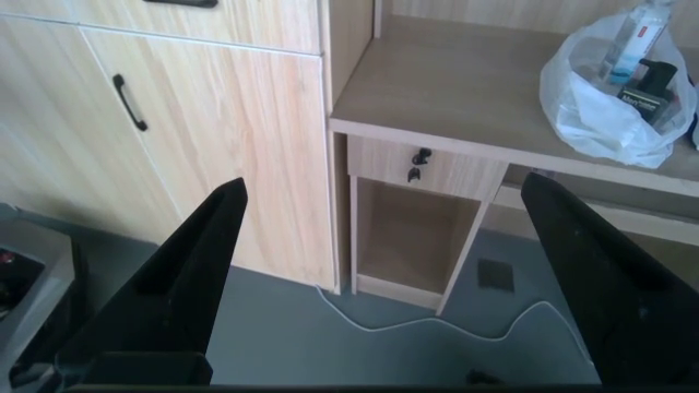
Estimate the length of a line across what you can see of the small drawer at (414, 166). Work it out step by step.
Physical span ≈ 29.0 cm
Endpoints: (348, 155), (500, 182)
Span in the image = √((500 − 348)² + (182 − 155)²) = 154 px
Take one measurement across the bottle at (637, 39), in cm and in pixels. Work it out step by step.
Physical span ≈ 5.8 cm
Endpoints: (620, 28), (650, 48)
Span in the image = √((650 − 620)² + (48 − 28)²) = 36 px
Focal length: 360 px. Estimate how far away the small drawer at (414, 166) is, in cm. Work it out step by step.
Distance = focal length × physical span ÷ span in the image = 360 × 29.0 ÷ 154 = 67.8 cm
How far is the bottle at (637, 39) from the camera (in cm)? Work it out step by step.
Distance = focal length × physical span ÷ span in the image = 360 × 5.8 ÷ 36 = 58.0 cm
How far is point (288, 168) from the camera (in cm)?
76.4
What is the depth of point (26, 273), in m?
1.001
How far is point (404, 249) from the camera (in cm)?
111.9
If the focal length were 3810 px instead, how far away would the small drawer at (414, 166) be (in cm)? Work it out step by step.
Distance = focal length × physical span ÷ span in the image = 3810 × 29.0 ÷ 154 = 717.5 cm
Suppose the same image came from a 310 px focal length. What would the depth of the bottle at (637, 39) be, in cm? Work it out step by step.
Distance = focal length × physical span ÷ span in the image = 310 × 5.8 ÷ 36 = 49.9 cm
